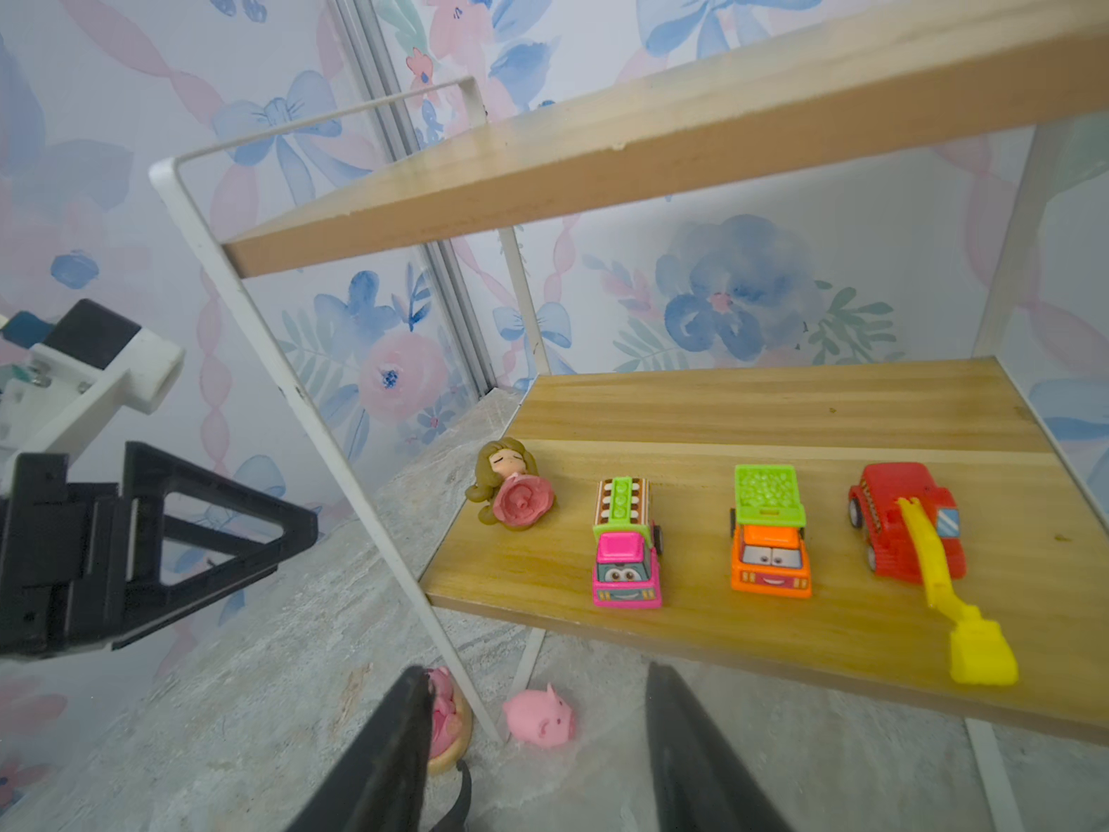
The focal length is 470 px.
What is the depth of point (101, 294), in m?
0.423
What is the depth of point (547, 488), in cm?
25.0
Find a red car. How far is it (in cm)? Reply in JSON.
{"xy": [890, 481], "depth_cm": 19.5}
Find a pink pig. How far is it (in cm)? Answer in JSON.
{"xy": [539, 715], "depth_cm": 31.8}
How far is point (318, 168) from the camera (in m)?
0.551
